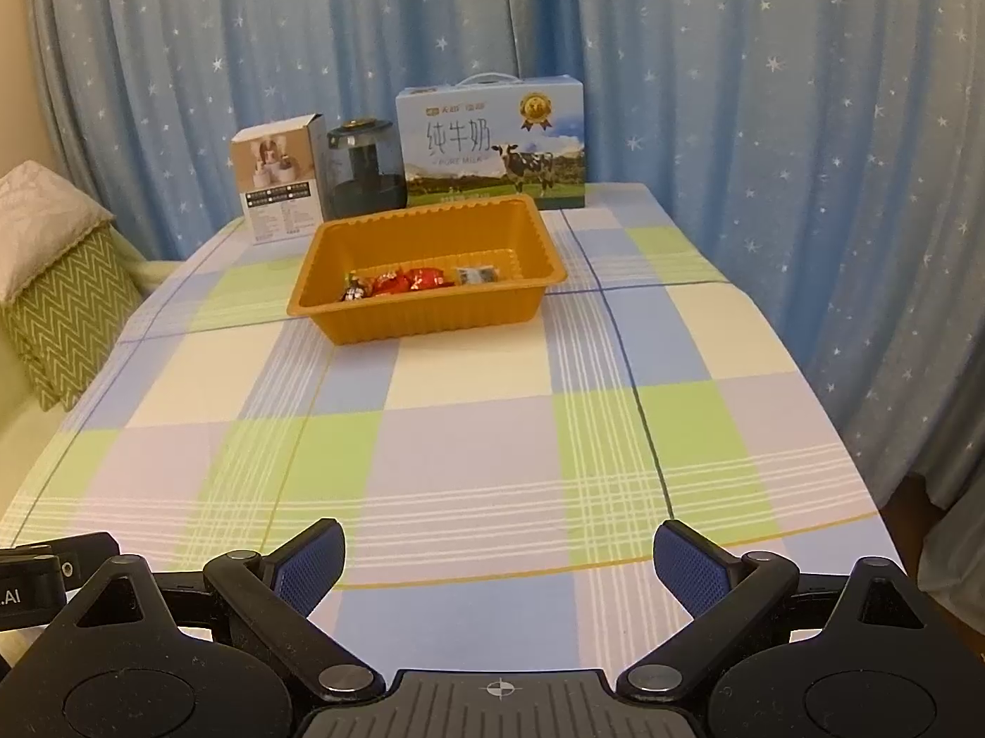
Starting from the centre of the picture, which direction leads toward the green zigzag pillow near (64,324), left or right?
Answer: left
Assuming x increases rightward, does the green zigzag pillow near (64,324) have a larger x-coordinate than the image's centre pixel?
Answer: no
